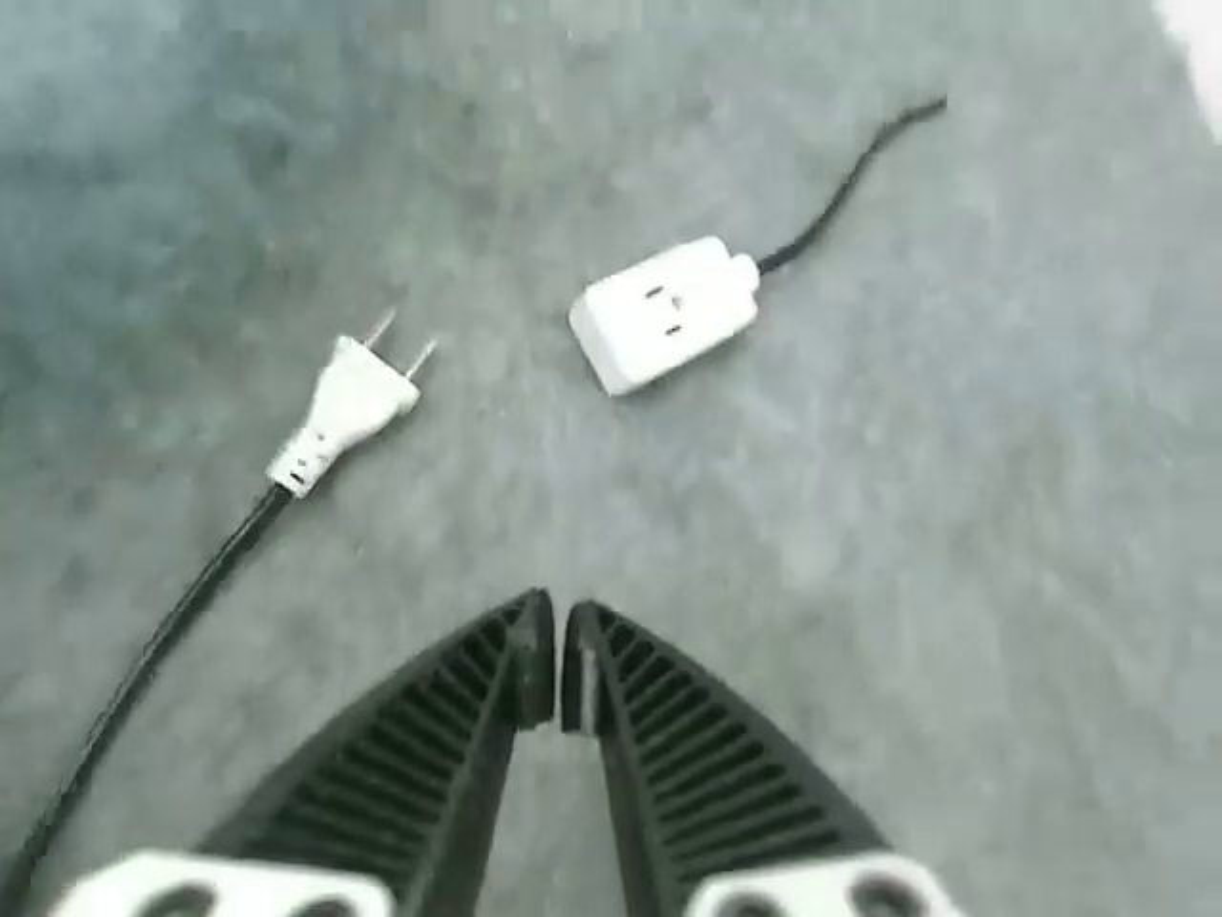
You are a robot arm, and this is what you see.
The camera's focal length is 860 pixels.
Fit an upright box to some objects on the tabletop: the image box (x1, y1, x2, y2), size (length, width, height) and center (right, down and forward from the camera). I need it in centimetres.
1. white power plug: [569, 237, 760, 395]; [5.8, 3.0, 1.9]; [1.7, -4.2, 24.8] cm

